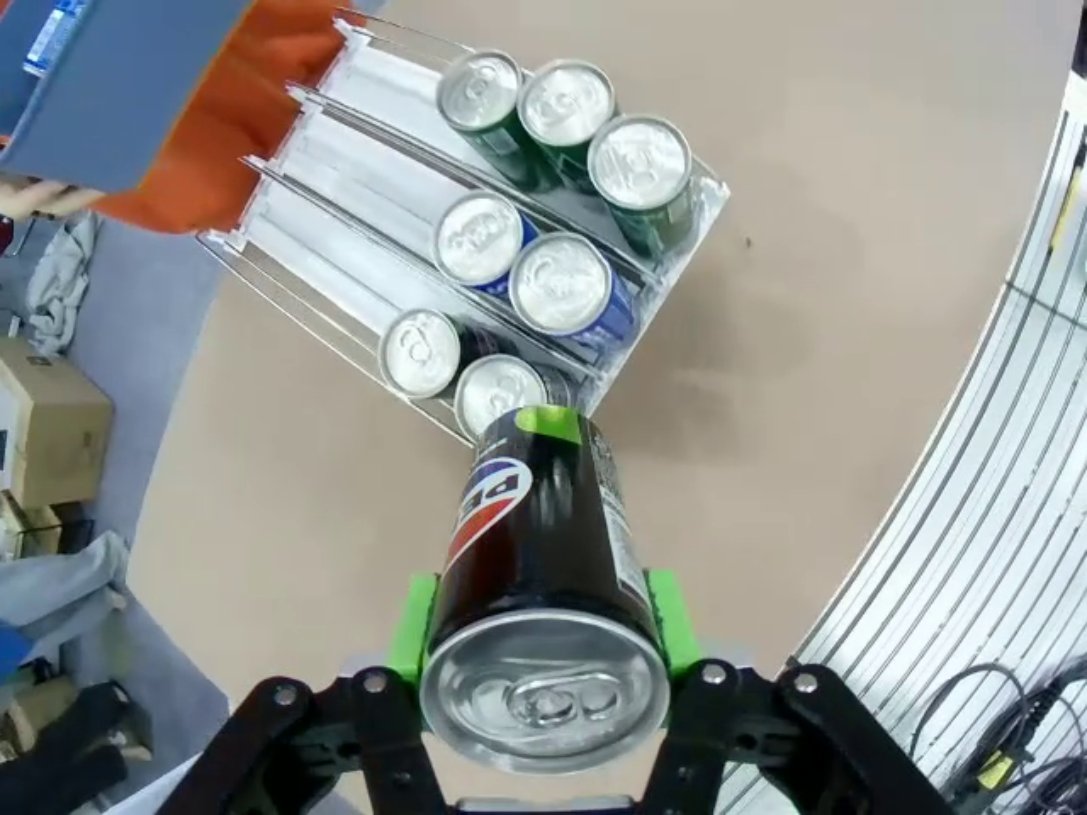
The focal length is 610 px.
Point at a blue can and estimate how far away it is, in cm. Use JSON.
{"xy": [481, 236], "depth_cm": 31.0}
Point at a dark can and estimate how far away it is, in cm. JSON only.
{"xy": [568, 101], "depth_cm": 29.6}
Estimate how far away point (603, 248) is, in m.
0.43
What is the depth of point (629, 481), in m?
0.44
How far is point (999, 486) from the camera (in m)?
0.47
